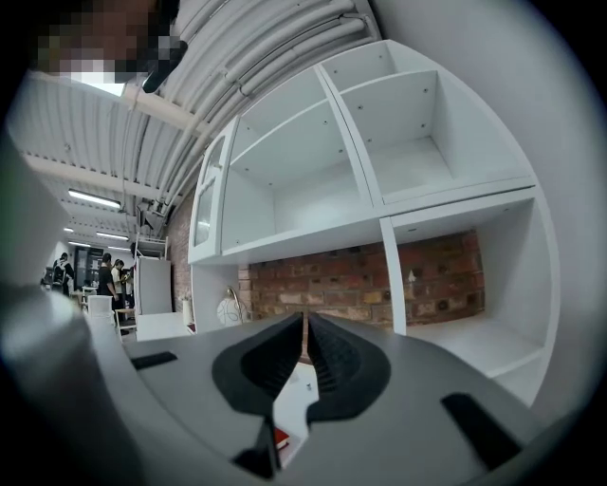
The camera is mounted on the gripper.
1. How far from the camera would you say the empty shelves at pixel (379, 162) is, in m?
Maybe 0.417 m.
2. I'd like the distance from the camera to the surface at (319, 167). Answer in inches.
It's roughly 20.4 in from the lens.
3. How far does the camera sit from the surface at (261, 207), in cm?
The depth is 56.3 cm.
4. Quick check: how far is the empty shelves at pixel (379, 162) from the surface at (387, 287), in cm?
Close to 41.5 cm.
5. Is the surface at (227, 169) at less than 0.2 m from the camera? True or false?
false
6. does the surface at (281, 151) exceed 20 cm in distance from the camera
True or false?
true
